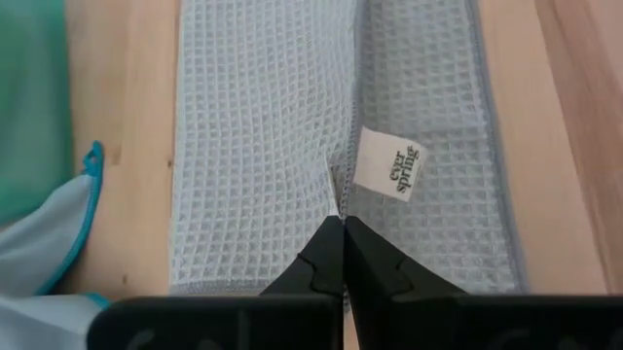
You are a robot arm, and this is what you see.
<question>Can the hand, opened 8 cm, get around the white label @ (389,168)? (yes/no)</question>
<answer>Yes</answer>
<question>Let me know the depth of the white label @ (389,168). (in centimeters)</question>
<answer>16.8 cm</answer>
